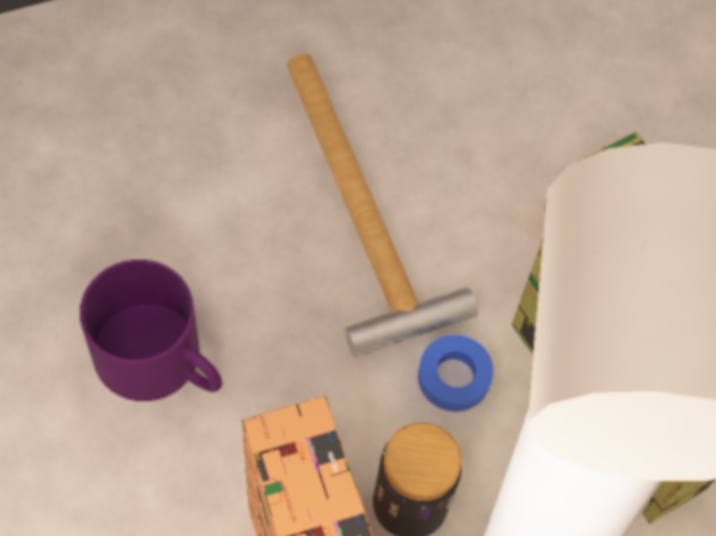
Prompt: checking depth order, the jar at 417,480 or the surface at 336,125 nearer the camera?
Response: the jar at 417,480

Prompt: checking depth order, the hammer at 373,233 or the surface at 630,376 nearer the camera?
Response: the surface at 630,376

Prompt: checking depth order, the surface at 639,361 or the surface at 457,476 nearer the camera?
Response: the surface at 639,361

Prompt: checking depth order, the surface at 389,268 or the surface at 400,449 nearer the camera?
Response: the surface at 400,449

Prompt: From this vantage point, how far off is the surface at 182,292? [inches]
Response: about 44.7 in

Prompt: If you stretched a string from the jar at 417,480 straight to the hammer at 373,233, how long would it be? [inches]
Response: about 10.4 in

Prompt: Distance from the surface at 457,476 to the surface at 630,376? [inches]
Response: about 24.9 in

